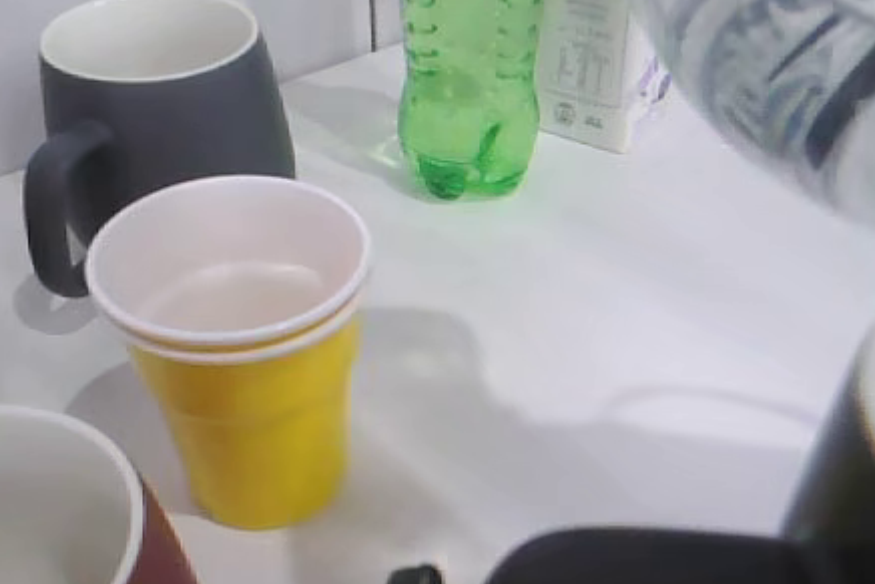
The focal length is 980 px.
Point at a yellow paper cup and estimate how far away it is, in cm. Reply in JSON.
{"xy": [237, 352], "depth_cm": 23.5}
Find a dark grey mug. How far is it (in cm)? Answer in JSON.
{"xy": [157, 117], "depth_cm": 34.5}
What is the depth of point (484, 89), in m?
0.412
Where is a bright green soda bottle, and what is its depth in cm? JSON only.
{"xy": [468, 49], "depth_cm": 39.9}
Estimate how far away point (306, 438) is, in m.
0.268
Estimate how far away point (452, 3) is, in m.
0.386
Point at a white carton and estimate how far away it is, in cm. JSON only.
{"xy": [589, 41], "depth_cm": 44.2}
